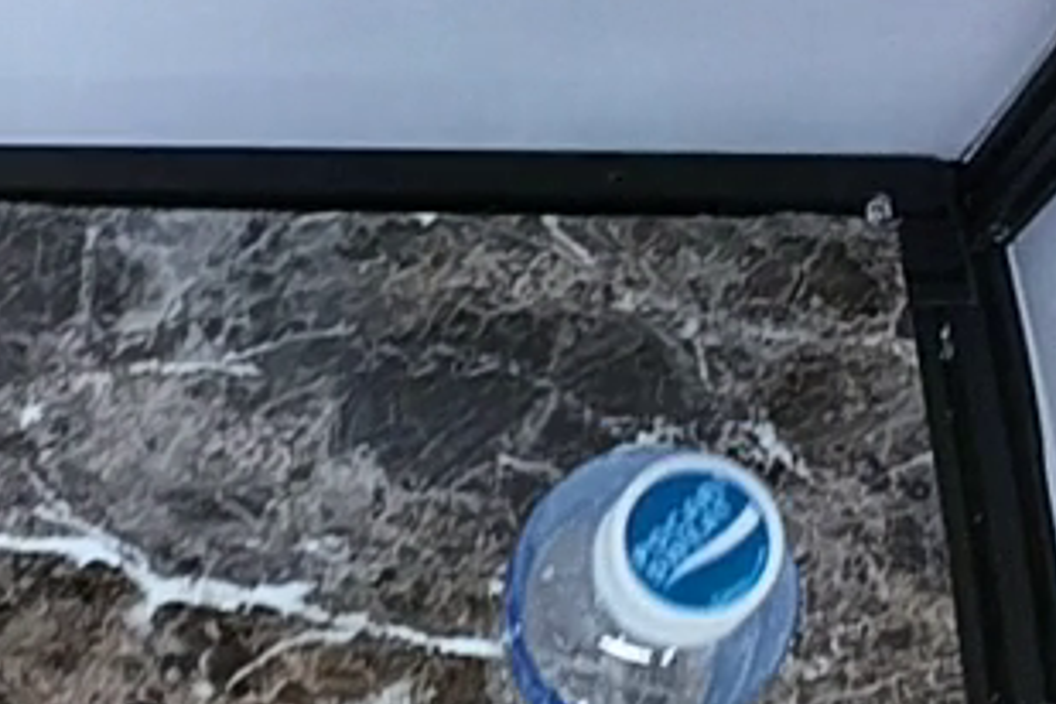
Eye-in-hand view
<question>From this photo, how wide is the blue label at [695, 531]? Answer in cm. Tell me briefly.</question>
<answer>Probably around 2.5 centimeters.</answer>
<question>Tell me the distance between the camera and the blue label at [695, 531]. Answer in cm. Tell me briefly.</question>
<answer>Approximately 18.8 centimeters.</answer>
